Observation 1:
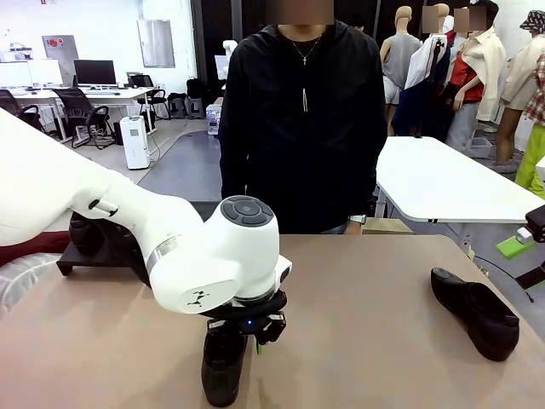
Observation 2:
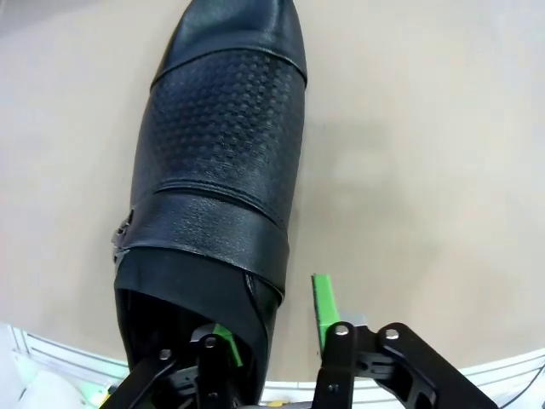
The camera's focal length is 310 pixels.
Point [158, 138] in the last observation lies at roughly 14.0 cm from the camera.
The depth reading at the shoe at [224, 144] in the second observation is 13.1 cm.
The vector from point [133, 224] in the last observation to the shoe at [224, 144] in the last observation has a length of 5.1 cm.
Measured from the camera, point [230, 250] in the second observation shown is 11.3 cm away.
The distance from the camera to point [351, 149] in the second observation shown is 18.1 cm.
